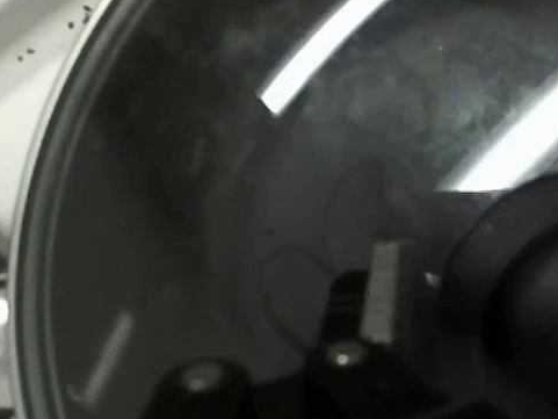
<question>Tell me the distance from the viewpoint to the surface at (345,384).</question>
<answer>0.114 metres</answer>
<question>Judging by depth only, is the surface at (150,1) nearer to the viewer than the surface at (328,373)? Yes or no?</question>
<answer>no</answer>
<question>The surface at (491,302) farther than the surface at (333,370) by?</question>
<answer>0.037 metres</answer>
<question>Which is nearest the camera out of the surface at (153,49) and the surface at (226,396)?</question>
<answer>the surface at (226,396)</answer>
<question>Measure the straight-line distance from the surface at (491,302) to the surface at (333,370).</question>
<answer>0.048 metres</answer>
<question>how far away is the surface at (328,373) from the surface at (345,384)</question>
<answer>0.004 metres</answer>
